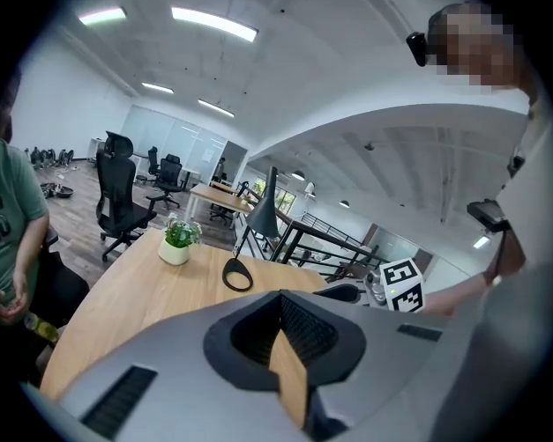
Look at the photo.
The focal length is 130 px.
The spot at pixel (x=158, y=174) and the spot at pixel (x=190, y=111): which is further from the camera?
spot at pixel (x=190, y=111)
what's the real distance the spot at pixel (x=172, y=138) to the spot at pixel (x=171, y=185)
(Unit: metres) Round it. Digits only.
2.9
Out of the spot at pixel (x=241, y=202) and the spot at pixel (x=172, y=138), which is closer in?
spot at pixel (x=241, y=202)
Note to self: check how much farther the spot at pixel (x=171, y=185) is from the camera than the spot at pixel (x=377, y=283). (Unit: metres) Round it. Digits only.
2.3
